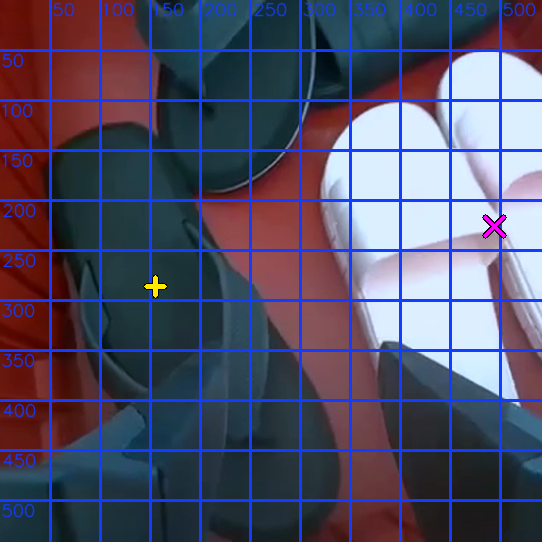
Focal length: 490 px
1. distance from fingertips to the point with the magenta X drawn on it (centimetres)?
23.0 centimetres
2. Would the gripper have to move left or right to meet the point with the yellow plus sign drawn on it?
left
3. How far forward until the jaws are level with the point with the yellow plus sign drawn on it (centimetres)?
18.0 centimetres
